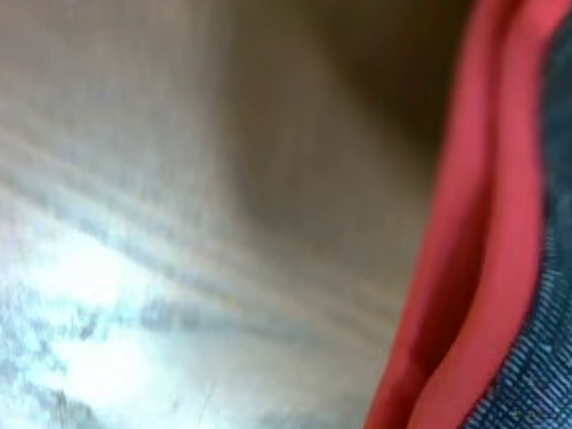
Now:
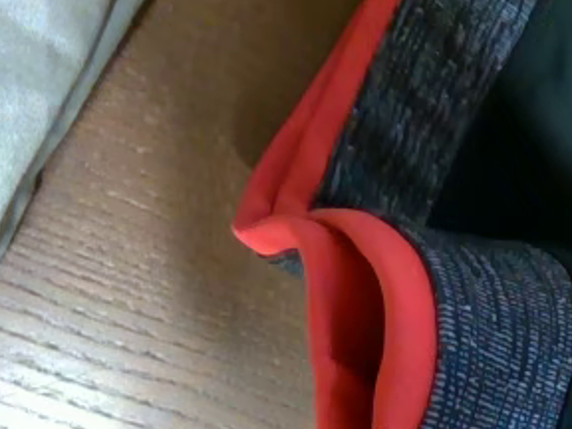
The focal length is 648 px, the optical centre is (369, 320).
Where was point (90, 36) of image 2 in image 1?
out of view
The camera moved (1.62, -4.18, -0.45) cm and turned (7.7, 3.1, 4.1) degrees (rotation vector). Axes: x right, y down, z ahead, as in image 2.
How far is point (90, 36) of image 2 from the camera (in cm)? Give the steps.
In image 1: out of view, so can't triangulate
Depth ≈ 14.5 cm
